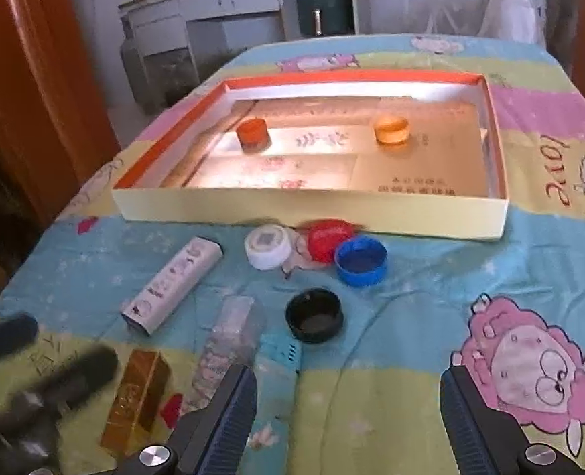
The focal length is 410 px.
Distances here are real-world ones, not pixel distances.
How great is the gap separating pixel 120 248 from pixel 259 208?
0.397ft

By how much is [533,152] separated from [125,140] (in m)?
2.32

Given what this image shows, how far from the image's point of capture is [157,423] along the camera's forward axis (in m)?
0.19

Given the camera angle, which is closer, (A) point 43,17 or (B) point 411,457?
(B) point 411,457

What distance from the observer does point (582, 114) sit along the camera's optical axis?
1.180 feet

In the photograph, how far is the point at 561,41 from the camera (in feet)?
4.12

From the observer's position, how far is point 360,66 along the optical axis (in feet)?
1.74

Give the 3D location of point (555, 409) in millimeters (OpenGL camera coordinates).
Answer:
(120, -79, -151)

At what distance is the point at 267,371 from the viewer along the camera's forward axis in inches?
7.50

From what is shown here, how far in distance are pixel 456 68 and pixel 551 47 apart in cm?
128.2

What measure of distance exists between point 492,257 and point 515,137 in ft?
0.56

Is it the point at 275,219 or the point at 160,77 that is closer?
the point at 275,219

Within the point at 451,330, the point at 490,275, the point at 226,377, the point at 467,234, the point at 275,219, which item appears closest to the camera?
the point at 226,377

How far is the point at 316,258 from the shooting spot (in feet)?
0.84

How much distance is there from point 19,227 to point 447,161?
0.40m

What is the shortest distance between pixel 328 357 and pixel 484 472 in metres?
0.14

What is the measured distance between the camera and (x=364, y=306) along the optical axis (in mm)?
221

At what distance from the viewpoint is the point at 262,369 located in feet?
0.63

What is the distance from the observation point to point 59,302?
276 millimetres

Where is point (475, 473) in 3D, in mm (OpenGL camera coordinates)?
(39, -52, -73)

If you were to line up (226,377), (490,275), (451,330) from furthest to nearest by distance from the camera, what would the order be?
(490,275), (451,330), (226,377)

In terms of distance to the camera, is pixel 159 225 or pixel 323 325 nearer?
pixel 323 325

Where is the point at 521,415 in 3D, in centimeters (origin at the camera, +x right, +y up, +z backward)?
(10.2, -8.1, -15.4)
